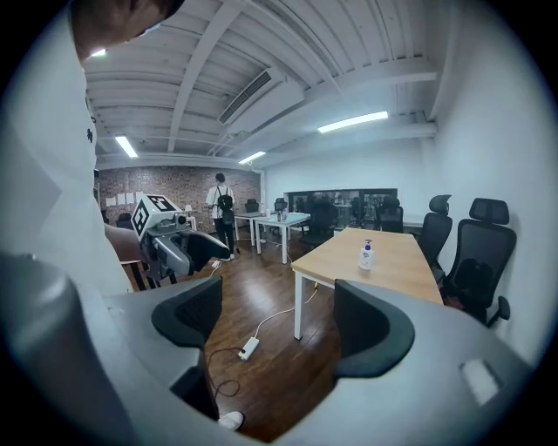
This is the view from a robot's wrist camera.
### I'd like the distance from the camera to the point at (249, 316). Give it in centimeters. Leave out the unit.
107

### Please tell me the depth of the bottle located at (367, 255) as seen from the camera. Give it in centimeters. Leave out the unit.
59

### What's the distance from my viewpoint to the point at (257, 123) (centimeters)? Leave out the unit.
198

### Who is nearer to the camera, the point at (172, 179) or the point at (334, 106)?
point at (334, 106)

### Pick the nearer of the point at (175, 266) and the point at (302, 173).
point at (175, 266)

